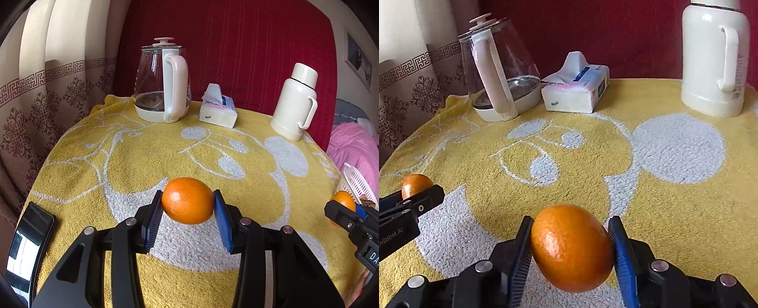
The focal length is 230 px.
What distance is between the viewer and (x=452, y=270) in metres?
0.189

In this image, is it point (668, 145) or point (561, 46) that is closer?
point (668, 145)

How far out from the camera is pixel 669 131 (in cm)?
31.0

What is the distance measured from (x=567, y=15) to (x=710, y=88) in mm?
728

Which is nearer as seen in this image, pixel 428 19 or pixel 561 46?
pixel 428 19

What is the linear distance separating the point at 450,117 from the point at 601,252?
49.8 centimetres

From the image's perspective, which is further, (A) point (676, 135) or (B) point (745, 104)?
(B) point (745, 104)

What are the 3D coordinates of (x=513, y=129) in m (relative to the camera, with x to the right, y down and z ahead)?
(-0.097, -0.044, 0.400)

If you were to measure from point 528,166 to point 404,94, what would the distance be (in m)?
0.662

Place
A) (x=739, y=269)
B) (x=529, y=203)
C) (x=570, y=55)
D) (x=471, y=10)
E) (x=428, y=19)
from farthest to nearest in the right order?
(x=471, y=10) → (x=428, y=19) → (x=570, y=55) → (x=529, y=203) → (x=739, y=269)

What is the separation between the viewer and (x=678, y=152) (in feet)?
0.888

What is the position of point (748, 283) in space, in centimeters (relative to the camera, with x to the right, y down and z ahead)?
(15.0, 10.5, 12.6)

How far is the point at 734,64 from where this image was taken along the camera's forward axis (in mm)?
250

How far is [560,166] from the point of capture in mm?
293

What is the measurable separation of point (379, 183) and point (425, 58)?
520 mm

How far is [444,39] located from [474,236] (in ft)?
2.793

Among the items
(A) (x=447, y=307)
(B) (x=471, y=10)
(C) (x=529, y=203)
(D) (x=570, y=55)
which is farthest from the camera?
(B) (x=471, y=10)

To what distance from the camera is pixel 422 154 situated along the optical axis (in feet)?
1.250

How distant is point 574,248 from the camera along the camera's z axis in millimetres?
88

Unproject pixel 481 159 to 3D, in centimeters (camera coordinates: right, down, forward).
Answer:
(-12.9, 0.8, 33.1)

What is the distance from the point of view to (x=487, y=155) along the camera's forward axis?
0.336m

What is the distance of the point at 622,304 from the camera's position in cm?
14.7

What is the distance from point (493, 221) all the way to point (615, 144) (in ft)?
0.591
